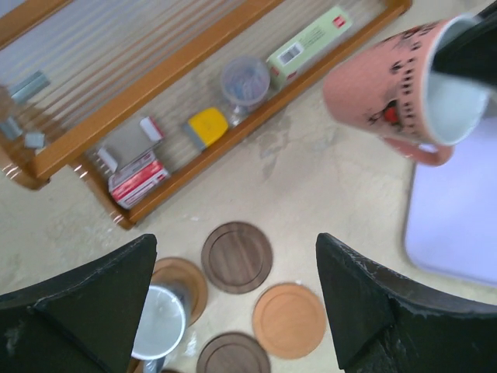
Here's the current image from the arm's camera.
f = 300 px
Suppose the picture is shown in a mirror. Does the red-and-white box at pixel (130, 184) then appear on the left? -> no
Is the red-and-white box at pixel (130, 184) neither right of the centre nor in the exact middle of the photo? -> yes
